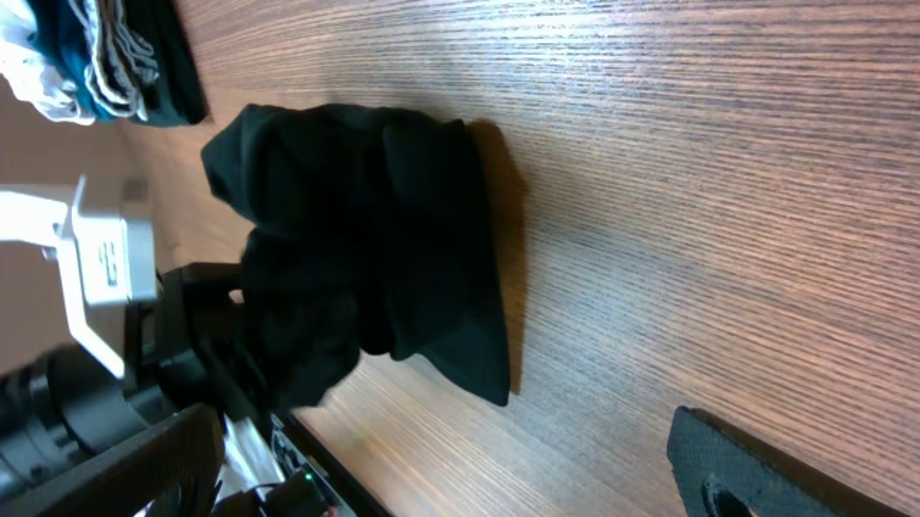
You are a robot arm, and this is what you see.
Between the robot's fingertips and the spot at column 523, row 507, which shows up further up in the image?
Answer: The robot's fingertips
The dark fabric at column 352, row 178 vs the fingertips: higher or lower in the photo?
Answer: Higher
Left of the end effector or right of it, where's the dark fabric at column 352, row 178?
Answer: Left
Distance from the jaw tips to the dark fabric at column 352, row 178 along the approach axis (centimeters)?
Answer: Approximately 15.1 centimeters
